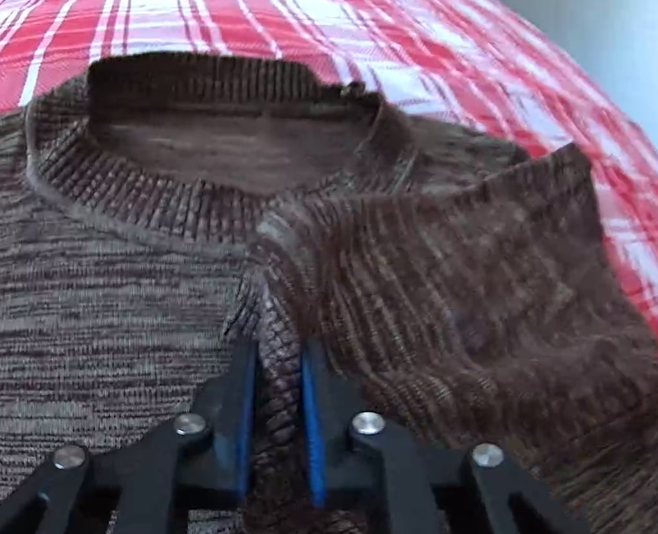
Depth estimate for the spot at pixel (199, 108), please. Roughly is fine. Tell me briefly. The z-distance from the camera to the spot at pixel (199, 108) is 173 mm.
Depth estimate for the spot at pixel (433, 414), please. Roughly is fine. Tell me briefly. The z-distance from the camera to the spot at pixel (433, 414) is 120 mm.
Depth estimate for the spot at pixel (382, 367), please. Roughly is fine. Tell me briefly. The z-distance from the camera to the spot at pixel (382, 367) is 128 mm.
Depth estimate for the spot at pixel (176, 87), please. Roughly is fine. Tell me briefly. The z-distance from the camera to the spot at pixel (176, 87) is 166 mm.
